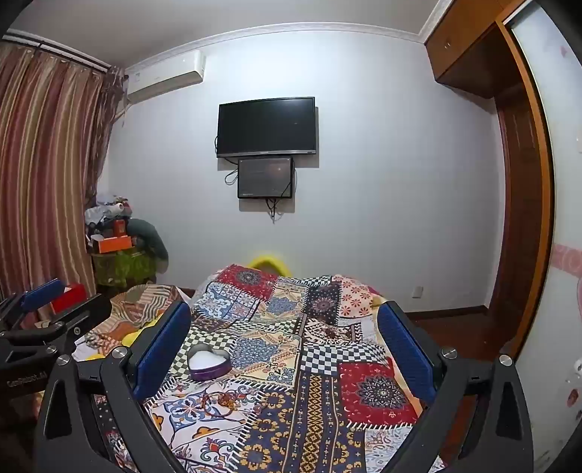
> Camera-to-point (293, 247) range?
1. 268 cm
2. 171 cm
2
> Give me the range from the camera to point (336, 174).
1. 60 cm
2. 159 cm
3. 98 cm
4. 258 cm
2
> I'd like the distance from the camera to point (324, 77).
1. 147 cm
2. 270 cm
1
